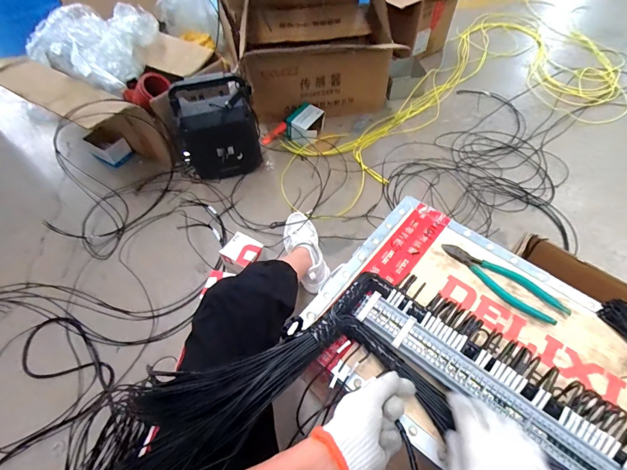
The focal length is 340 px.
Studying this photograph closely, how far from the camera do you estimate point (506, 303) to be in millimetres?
497

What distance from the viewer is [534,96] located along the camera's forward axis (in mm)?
1479

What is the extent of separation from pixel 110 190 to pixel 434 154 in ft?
3.645

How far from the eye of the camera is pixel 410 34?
147.6 centimetres

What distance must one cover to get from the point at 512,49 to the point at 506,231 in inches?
46.91

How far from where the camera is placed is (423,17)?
4.813ft

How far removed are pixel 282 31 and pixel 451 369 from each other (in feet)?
4.461

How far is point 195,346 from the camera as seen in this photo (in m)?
0.498

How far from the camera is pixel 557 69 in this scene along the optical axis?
1.607 m

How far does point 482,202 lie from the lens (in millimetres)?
1063

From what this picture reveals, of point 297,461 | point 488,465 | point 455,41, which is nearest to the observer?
point 488,465

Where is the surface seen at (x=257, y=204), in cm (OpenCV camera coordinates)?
(-18.2, -10.1, 111.4)

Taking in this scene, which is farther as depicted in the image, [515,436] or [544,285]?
[544,285]

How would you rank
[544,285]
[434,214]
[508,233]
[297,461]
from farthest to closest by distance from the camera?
[508,233], [434,214], [544,285], [297,461]

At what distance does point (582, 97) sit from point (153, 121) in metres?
1.725

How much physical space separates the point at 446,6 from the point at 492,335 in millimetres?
1623

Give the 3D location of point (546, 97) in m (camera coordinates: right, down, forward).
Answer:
(1.008, -0.593, 1.473)

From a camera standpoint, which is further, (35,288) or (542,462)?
(35,288)

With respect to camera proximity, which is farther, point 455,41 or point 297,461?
point 455,41

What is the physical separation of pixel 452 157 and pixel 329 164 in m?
0.456

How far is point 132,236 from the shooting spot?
1.023m

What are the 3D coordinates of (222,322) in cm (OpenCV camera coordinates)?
(-13.6, 13.1, 51.1)

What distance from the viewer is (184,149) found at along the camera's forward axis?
3.592 ft
